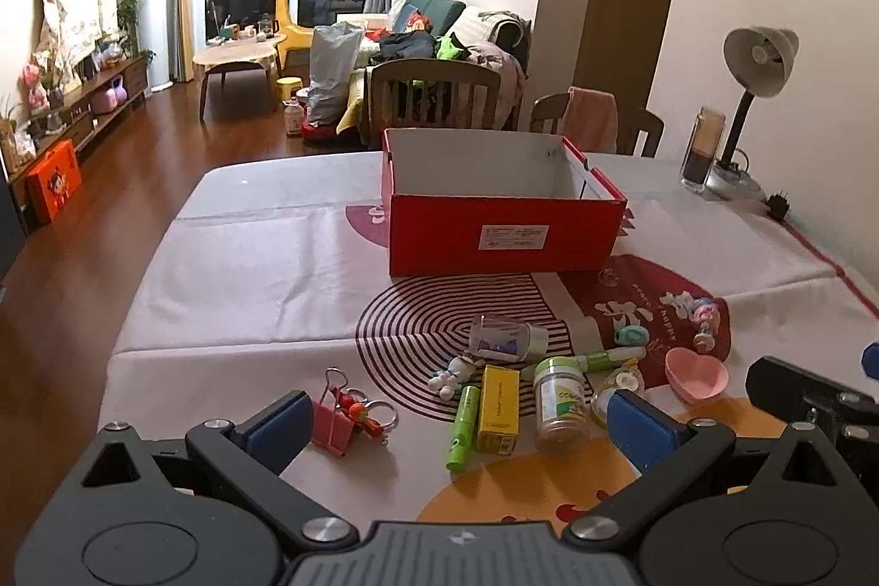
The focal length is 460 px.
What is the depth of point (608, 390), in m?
0.425
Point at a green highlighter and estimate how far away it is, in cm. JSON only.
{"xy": [464, 425], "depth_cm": 36.7}
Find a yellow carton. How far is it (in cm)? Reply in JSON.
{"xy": [498, 425], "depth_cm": 35.4}
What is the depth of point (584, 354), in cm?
44.4
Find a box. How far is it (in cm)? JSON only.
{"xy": [471, 201], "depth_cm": 48.4}
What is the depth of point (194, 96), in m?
3.480
